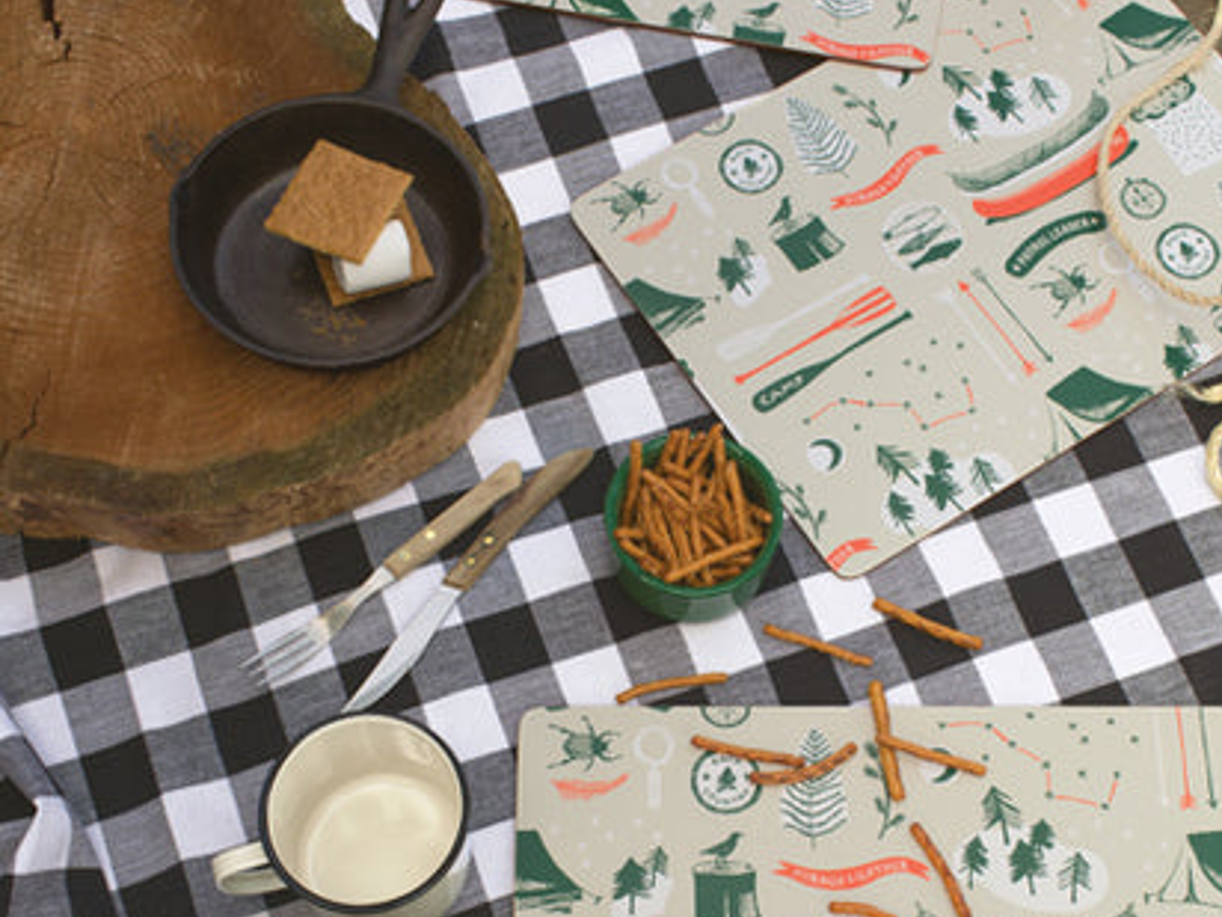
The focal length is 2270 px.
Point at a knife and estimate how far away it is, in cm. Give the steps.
Location: (467, 574)
Opposite edges: (348, 713), (576, 449)
Span in the image = √((576 − 348)² + (713 − 449)²) = 349 px
Real span ≈ 18.3 cm
Distance from the camera = focal length × real span ÷ span in the image = 2270 × 18.3 ÷ 349 = 119.0 cm
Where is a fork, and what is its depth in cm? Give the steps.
Location: (381, 577)
Opposite edges: (256, 678), (520, 470)
Span in the image = √((520 − 256)² + (678 − 470)²) = 336 px
Real span ≈ 17.4 cm
Distance from the camera = focal length × real span ÷ span in the image = 2270 × 17.4 ÷ 336 = 117.6 cm
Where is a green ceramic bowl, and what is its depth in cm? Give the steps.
Location: (674, 592)
Opposite edges: (636, 600), (772, 482)
Span in the image = √((772 − 636)² + (600 − 482)²) = 180 px
Real span ≈ 9.2 cm
Distance from the camera = focal length × real span ÷ span in the image = 2270 × 9.2 ÷ 180 = 116.0 cm
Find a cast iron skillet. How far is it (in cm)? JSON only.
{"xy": [283, 268], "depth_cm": 118.3}
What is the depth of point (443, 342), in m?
1.153
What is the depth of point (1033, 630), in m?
1.197
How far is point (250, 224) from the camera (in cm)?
118.5
